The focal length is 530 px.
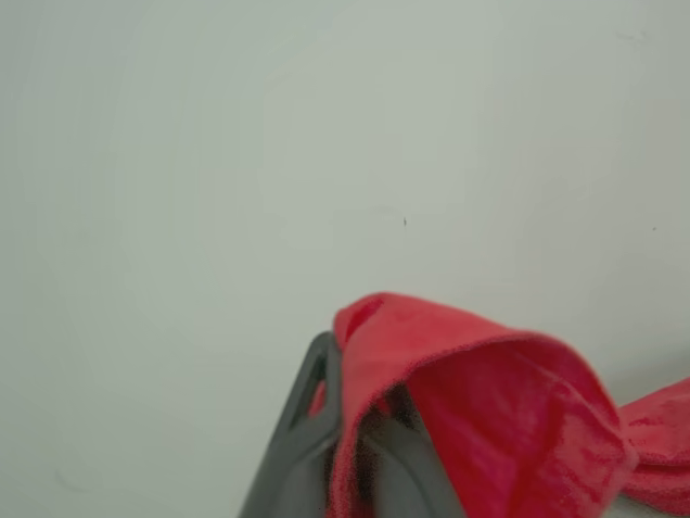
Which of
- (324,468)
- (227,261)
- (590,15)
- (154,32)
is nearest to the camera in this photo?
(324,468)

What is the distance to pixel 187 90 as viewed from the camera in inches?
19.67

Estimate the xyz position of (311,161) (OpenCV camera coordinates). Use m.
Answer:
(-0.036, -0.105, 0.580)

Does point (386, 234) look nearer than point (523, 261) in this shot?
Yes

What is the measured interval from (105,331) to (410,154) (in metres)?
0.394

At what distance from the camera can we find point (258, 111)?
0.539 m

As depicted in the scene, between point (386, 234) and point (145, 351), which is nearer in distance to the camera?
point (145, 351)

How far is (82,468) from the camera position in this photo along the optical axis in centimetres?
50.5

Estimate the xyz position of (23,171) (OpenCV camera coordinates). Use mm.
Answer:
(-271, -74, 441)

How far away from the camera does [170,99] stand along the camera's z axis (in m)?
0.494

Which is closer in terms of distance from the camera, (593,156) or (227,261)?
(227,261)

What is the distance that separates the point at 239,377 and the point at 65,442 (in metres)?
0.184

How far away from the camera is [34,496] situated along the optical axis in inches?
19.04

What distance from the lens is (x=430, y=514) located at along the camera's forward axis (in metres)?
0.065

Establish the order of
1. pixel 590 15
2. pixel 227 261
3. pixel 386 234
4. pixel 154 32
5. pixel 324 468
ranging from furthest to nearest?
pixel 590 15
pixel 386 234
pixel 227 261
pixel 154 32
pixel 324 468

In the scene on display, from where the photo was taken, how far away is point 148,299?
1.684 ft

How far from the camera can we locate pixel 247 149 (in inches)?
21.27

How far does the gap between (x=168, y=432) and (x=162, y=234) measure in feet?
0.701

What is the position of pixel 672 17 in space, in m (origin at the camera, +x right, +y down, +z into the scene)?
(0.512, -0.377, 0.853)

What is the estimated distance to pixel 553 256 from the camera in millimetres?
824

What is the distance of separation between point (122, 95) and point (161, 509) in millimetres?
431

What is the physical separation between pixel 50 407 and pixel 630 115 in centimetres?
89.7

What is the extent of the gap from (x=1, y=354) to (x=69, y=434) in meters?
0.103
